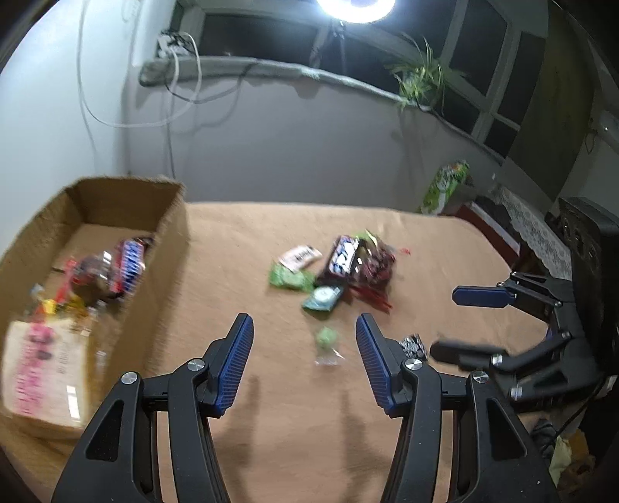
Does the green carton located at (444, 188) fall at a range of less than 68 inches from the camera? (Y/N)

Y

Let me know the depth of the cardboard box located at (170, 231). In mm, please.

Its depth is about 160 millimeters.

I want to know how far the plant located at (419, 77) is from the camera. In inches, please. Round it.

About 20 inches.

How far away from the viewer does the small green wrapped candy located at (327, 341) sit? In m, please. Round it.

Depth: 0.19 meters.

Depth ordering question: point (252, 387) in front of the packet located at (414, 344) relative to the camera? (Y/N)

Y

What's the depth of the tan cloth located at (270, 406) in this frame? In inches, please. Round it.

5 inches, roughly.

